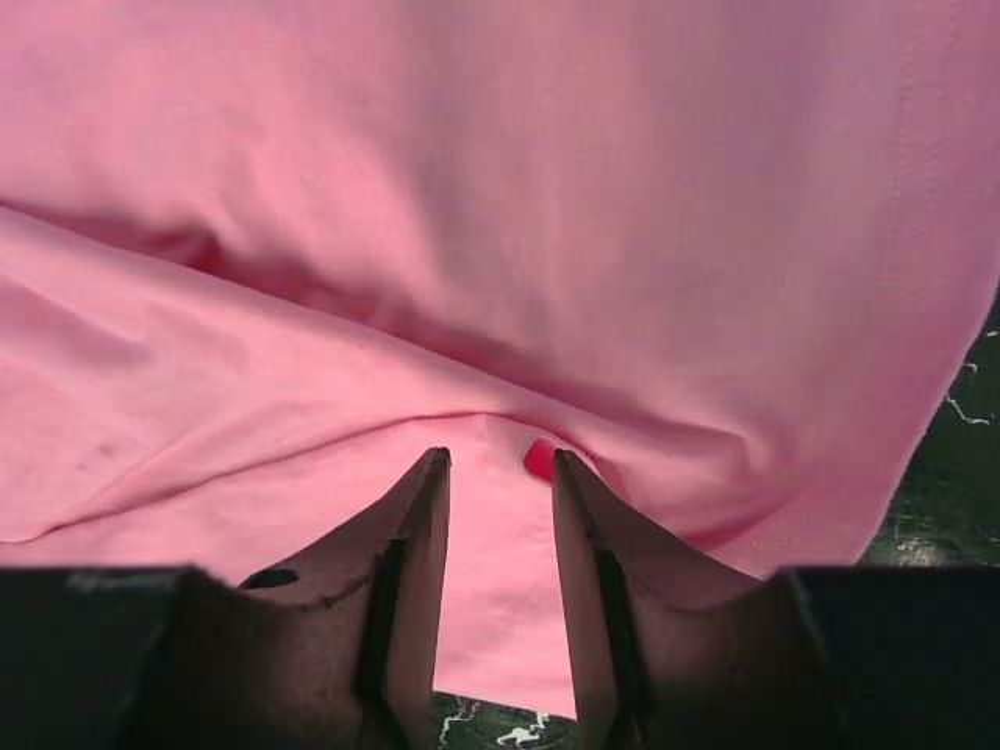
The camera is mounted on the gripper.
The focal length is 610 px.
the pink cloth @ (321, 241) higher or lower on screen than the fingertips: Higher
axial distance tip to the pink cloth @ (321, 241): 61 millimeters
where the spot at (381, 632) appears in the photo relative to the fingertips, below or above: Below
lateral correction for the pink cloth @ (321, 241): Left
